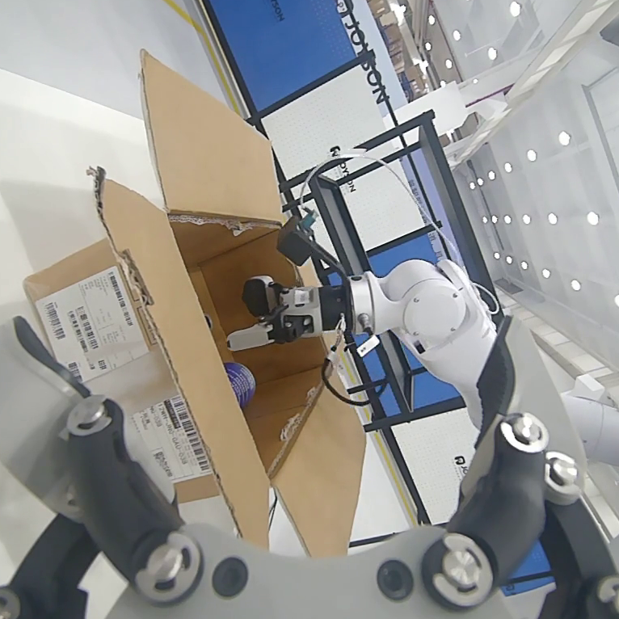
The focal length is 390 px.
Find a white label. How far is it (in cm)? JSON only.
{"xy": [90, 323], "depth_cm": 31.7}
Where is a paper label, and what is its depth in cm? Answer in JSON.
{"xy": [159, 432], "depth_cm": 30.3}
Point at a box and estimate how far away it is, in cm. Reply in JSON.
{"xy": [205, 160], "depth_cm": 36.4}
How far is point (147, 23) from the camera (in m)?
2.227
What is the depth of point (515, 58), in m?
4.619
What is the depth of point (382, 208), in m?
3.198
